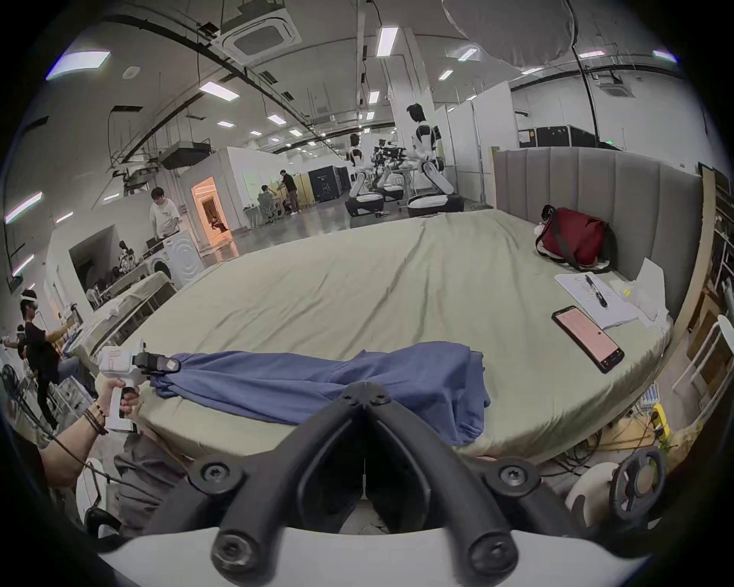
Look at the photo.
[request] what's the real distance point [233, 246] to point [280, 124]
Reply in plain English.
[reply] About 487.8 cm.
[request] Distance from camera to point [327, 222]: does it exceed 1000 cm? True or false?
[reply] false
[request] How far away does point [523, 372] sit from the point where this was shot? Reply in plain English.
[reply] Approximately 25.2 cm.
